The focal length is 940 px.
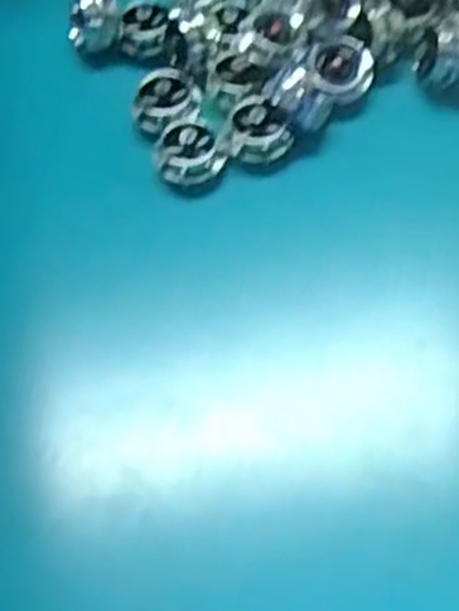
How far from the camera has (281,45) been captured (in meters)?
0.343

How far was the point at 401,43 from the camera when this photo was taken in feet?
1.177

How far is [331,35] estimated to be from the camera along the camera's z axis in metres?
0.352

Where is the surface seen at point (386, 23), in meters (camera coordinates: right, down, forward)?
(0.060, -0.108, 0.354)

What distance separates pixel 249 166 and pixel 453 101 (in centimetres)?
8.6

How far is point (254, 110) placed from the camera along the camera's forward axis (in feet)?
1.112

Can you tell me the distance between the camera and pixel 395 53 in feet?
1.178

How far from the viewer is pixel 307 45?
34.9 cm

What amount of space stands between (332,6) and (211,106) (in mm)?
59

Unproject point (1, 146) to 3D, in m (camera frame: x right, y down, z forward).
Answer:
(-0.099, -0.069, 0.411)

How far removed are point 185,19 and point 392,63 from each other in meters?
0.082

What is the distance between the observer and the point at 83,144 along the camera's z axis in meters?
0.455

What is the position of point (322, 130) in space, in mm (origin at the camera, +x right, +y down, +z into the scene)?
(35, -65, 348)

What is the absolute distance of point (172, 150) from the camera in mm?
340

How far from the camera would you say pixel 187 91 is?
35.7cm

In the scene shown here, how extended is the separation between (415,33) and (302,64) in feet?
0.174
